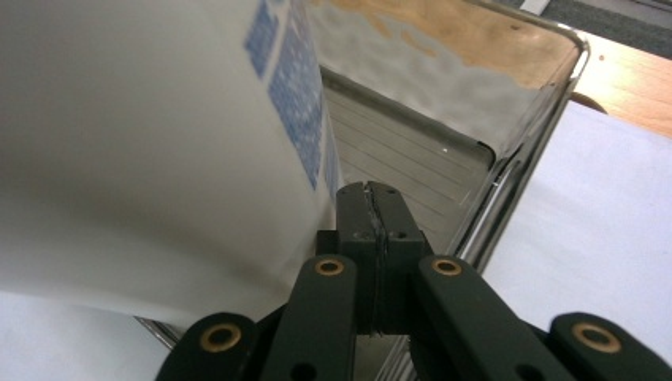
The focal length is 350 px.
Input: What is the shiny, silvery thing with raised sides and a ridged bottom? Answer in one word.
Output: Tray
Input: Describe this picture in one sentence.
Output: A black gripper with brass-coloured rings at its joints points toward a shiny metal tray, with a large white object with blue patches close to the camera on the left.
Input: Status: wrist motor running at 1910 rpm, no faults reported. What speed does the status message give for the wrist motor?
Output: The wrist motor is running at 1910 rpm.
Input: What's the depth to the point at column 526, row 150, in millimetres? No need to be exact.
Output: 109
Input: Say the depth of the spot at pixel column 519, row 253. Answer in millimetres. No need to be exact.
Output: 162
